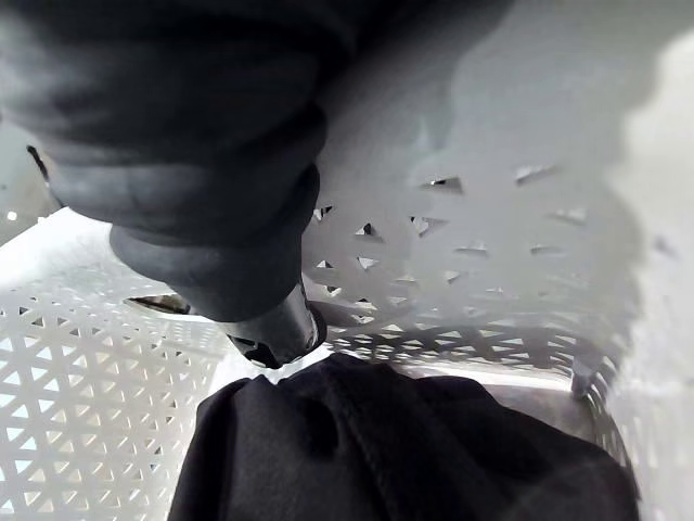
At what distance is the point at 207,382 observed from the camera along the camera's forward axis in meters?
0.252

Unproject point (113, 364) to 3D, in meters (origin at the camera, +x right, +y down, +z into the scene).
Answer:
(-0.141, 0.058, 0.204)

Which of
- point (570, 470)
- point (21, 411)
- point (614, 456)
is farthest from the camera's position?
point (21, 411)

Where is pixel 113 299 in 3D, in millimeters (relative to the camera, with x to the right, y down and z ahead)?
(-114, 14, 166)

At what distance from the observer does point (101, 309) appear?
18.3cm

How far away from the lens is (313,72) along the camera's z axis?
0.046 m

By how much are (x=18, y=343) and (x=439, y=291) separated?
0.212 m

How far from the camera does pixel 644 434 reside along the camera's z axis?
84mm

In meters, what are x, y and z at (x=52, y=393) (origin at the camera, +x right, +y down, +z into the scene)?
(-0.159, 0.068, 0.180)

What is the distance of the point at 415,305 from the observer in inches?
4.06

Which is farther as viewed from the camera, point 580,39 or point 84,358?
point 84,358

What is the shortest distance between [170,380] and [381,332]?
179 mm

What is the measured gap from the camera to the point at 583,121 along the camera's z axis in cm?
4.5

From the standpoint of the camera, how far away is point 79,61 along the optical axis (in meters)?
0.036

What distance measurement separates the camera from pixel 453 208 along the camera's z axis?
0.064m

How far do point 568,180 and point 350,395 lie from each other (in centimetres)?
6.9

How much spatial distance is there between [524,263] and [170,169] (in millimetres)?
72

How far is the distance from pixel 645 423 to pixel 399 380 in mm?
64

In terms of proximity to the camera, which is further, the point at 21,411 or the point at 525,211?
the point at 21,411

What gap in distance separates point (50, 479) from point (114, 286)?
12.2cm

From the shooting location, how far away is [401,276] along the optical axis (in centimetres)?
9.0

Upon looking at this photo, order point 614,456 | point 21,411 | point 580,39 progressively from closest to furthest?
point 580,39, point 614,456, point 21,411

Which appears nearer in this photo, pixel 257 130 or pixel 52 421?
pixel 257 130
